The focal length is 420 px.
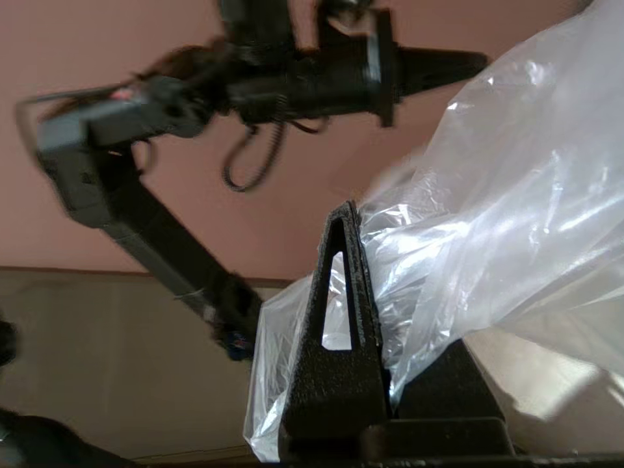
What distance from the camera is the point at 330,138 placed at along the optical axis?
746 mm

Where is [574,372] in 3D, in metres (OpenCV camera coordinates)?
(0.460, 0.244, 0.718)

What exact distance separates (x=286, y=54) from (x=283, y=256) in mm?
558

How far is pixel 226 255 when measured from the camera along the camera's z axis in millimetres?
827

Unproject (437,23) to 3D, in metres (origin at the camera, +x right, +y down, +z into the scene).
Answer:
(0.202, -0.341, 0.675)

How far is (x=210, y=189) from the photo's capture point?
74.9 centimetres

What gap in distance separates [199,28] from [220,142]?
172 millimetres

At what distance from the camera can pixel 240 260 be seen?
0.847 metres

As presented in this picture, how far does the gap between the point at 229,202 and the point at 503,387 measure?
67.0cm

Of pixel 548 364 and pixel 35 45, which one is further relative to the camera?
pixel 548 364

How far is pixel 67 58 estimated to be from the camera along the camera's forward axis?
61.1 cm

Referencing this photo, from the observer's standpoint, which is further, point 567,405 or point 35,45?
point 567,405

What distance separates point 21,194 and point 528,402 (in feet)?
3.206

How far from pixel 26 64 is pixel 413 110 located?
23.58 inches

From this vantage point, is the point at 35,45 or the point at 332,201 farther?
the point at 332,201

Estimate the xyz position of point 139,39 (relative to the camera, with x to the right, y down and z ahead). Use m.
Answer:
(-0.254, -0.285, 0.627)

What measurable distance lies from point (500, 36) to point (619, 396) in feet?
2.042

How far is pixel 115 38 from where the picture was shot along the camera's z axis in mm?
617

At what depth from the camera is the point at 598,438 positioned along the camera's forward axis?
664mm

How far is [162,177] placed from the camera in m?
0.719

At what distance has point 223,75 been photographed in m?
0.363
